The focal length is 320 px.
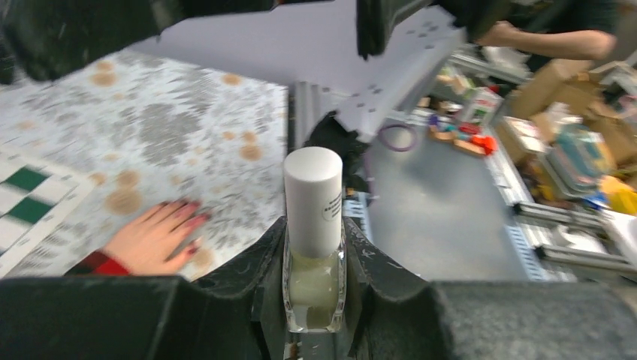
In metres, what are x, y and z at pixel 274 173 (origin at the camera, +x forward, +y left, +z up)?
(0.582, 0.082, 0.018)

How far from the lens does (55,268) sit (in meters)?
0.382

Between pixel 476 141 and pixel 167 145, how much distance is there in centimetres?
73.2

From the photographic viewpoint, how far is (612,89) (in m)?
3.419

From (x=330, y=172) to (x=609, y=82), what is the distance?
4689 mm

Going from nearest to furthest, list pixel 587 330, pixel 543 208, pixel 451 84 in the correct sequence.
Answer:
pixel 587 330, pixel 543 208, pixel 451 84

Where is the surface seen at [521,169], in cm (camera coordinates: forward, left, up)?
(242.9, -152.8, 10.3)

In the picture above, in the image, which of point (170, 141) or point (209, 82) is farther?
point (209, 82)

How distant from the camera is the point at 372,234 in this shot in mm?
566

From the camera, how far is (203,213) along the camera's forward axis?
18.79 inches

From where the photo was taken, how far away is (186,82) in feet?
2.162

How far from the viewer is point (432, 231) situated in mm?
618

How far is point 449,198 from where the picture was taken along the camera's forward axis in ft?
2.274

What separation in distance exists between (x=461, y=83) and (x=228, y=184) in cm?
83.9

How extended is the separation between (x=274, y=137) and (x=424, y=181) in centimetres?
33.5

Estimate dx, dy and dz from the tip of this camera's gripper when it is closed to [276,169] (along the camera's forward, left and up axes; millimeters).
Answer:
(441, 77, 45)

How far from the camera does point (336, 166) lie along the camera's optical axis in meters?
0.082

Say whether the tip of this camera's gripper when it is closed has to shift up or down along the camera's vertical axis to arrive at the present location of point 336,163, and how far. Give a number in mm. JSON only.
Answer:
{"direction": "up", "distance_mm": 24}

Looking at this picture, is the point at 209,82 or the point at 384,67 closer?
the point at 384,67

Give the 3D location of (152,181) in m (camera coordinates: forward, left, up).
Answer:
(0.495, 0.258, 0.002)

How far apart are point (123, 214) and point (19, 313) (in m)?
0.484

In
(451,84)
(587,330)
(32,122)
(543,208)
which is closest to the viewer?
(587,330)

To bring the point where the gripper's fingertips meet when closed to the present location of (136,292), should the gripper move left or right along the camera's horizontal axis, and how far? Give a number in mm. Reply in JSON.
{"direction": "left", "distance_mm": 17}

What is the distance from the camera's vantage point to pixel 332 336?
1.427ft

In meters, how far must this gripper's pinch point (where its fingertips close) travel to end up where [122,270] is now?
0.314

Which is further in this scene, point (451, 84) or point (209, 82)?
point (451, 84)

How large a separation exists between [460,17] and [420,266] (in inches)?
15.16
